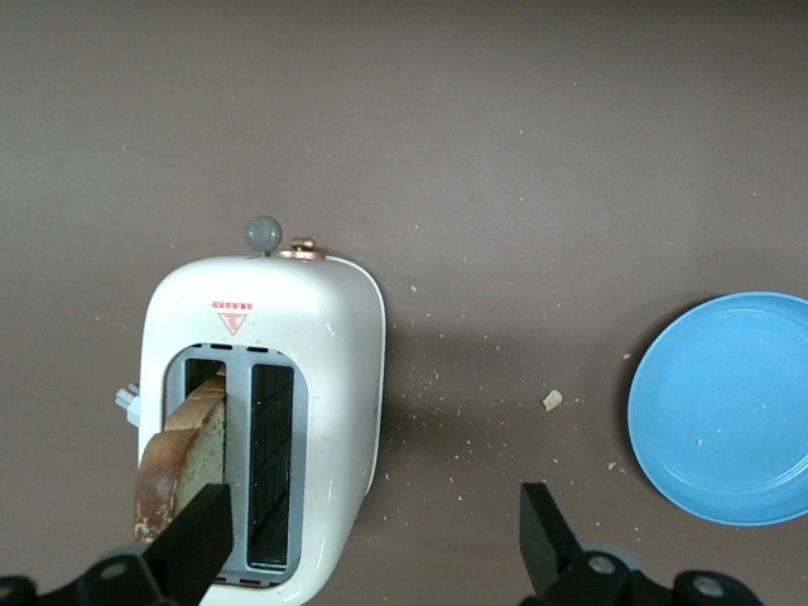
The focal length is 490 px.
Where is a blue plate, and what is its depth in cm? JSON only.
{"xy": [726, 404], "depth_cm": 42.1}
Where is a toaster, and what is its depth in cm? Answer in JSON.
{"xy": [330, 342], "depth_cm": 28.3}
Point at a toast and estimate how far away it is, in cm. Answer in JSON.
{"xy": [178, 447], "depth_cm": 24.5}
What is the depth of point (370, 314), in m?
0.372
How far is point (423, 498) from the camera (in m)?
0.455
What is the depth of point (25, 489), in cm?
48.5
